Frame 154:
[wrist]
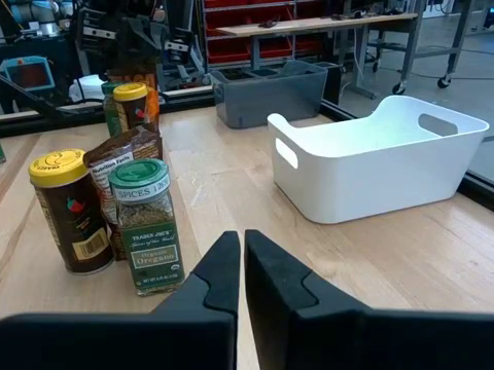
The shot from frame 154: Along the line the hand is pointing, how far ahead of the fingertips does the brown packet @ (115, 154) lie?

About 16.8 cm.

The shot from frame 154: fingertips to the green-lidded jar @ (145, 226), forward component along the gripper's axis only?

About 12.1 cm.

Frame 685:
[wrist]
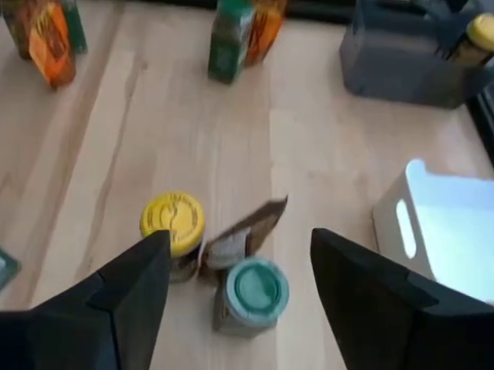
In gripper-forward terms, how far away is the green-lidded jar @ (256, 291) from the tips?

About 9.4 cm.

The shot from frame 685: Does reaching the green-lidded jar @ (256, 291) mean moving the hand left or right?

Right.

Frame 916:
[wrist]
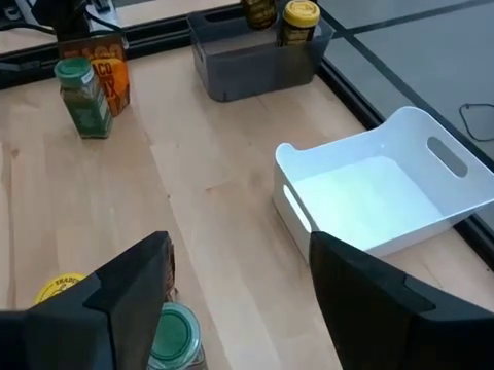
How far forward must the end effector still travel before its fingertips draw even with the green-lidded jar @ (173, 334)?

About 8.1 cm.

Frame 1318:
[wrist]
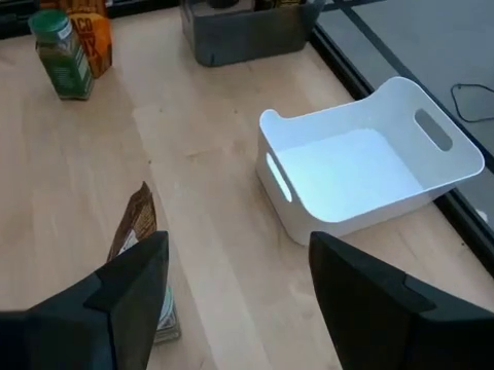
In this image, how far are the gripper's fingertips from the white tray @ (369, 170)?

About 34.9 cm.

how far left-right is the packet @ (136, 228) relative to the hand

Left 6.6 cm.

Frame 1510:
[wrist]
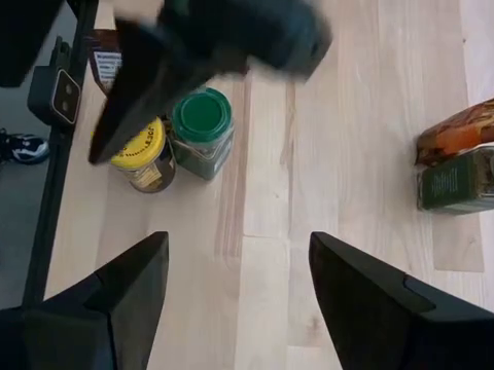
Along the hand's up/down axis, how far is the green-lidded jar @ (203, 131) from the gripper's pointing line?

Up 0.9 cm.

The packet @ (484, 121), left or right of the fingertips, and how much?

Right 21.3 cm.

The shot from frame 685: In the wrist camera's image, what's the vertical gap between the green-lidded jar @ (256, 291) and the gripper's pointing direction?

Down 9.3 cm.

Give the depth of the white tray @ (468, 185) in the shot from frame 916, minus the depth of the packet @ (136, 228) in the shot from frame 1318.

9.3 cm.

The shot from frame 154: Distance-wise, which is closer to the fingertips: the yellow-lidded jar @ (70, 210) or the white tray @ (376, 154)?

The yellow-lidded jar.

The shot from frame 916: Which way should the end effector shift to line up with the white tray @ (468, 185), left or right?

Right.

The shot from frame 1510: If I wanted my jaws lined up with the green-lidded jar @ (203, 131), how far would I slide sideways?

Left 1.4 cm.

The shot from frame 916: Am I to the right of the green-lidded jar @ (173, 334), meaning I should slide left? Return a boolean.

True

